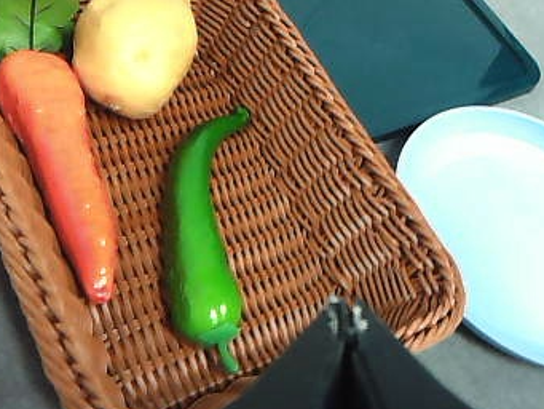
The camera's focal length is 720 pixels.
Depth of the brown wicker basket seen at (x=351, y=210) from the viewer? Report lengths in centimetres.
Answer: about 40.0 cm
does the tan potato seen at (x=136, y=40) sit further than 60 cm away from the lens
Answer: no
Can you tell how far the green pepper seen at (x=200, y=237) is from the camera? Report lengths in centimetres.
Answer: about 35.9 cm
